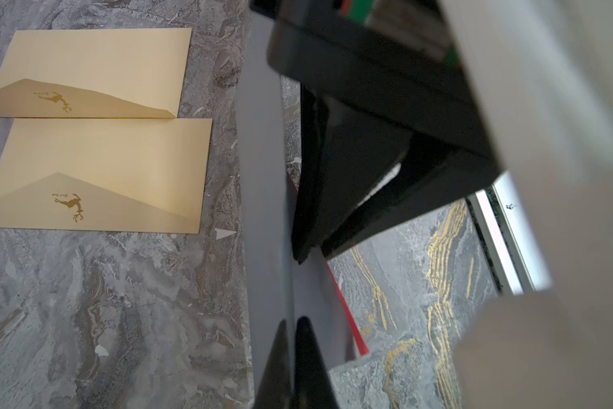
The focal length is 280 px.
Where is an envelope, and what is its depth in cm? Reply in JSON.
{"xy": [94, 175], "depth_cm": 27.1}
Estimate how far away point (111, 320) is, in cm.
23.3
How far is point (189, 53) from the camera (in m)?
0.31
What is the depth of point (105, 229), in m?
0.26
